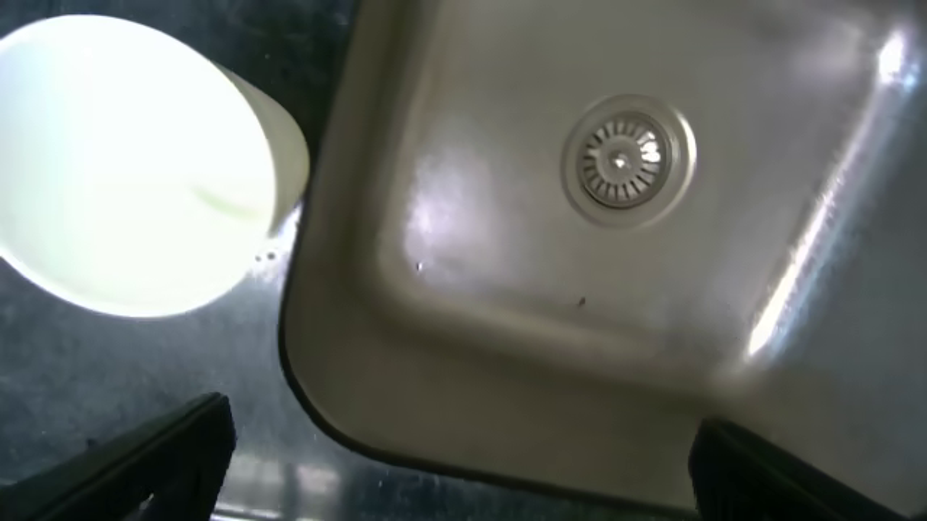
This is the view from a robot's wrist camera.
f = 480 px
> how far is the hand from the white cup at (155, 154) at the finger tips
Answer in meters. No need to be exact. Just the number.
0.10
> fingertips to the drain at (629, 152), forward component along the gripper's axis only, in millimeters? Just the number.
337
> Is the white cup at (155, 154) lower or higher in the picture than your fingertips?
higher
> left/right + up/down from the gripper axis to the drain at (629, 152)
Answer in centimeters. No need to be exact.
right 14 / down 4
